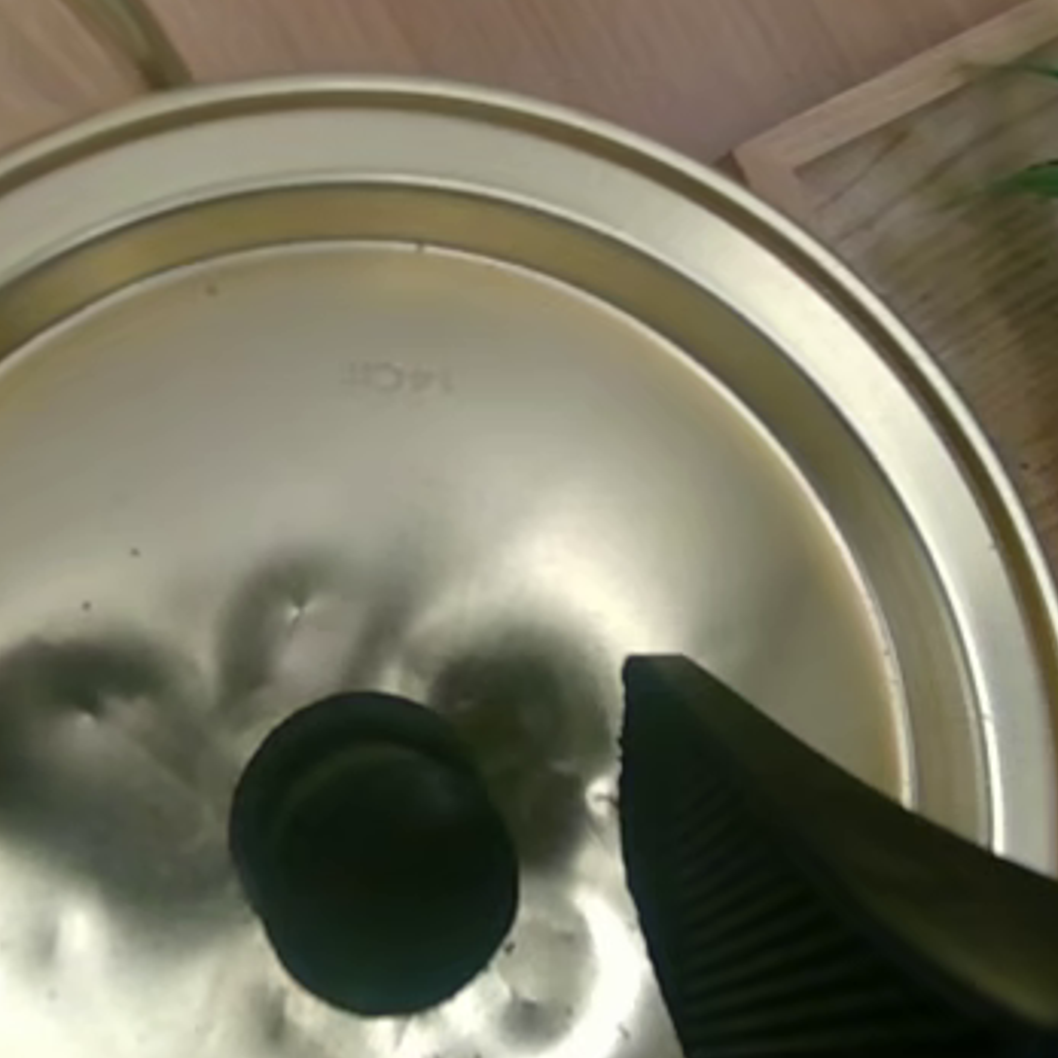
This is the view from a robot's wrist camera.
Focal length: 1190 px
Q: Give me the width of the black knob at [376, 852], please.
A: 0.024 metres
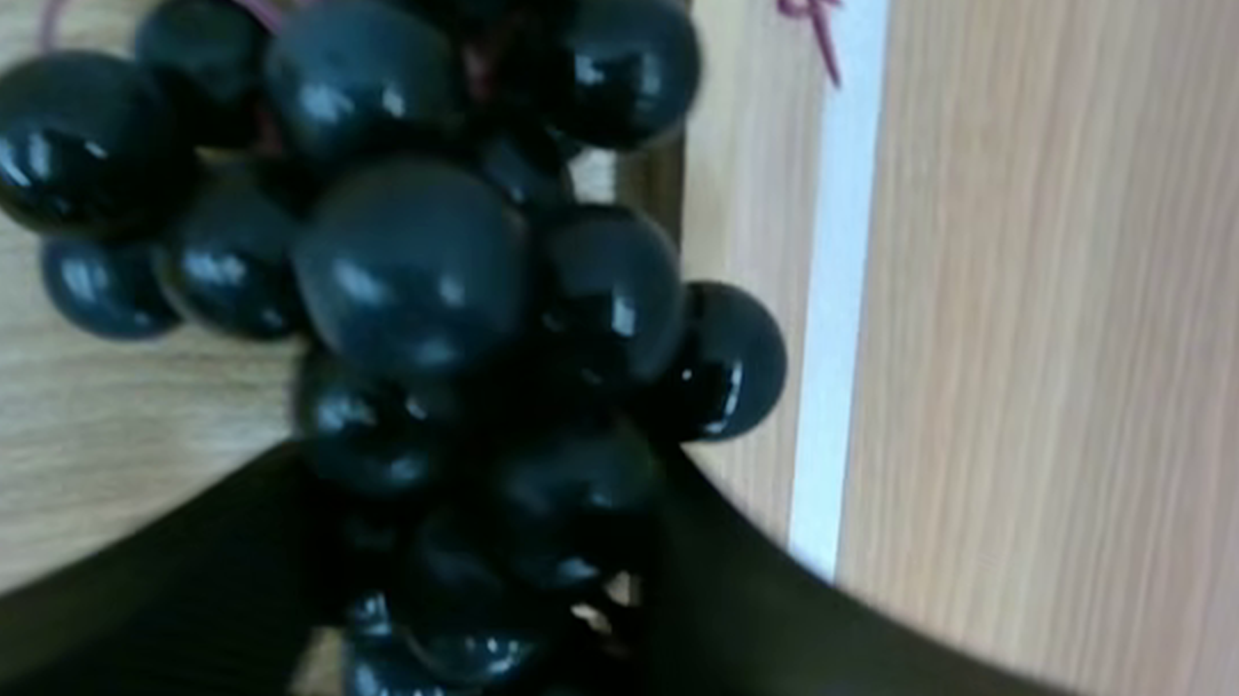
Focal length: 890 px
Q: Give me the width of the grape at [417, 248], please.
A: 0.021 metres
